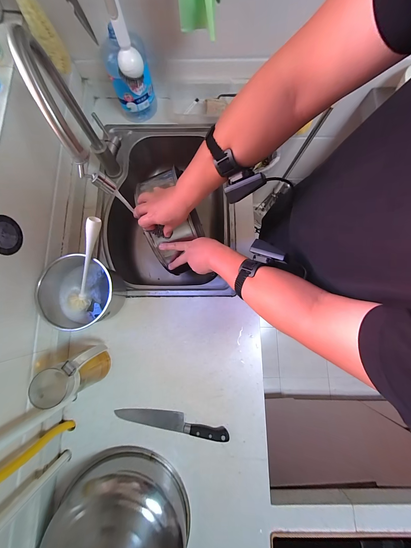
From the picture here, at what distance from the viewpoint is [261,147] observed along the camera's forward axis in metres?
0.30

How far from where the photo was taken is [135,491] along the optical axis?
1.472ft

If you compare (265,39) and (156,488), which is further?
(265,39)

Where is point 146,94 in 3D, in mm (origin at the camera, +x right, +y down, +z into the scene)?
(-183, -556, 622)

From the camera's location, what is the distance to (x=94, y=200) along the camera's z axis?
661 millimetres

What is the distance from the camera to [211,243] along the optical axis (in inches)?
18.45

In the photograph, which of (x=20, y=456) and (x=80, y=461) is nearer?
(x=20, y=456)

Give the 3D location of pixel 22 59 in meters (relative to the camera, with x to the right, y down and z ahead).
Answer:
(-0.252, -0.296, 0.274)

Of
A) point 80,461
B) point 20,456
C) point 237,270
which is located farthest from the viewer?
point 80,461

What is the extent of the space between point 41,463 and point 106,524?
0.20m

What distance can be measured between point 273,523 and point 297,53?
2.855 ft

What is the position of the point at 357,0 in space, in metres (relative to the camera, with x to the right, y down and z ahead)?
(0.131, -0.235, 0.172)

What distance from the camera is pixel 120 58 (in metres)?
0.47

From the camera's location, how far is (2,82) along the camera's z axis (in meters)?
0.41

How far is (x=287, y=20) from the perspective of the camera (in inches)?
20.83

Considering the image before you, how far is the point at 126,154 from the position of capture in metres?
0.71

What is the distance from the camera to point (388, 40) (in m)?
0.17

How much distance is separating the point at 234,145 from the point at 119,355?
1.855ft

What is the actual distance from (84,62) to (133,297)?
2.471 ft

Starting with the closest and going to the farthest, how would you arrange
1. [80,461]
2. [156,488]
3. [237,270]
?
[237,270] < [156,488] < [80,461]

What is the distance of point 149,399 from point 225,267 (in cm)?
42.3

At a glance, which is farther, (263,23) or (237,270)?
(263,23)

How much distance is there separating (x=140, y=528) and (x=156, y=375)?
30.1 centimetres
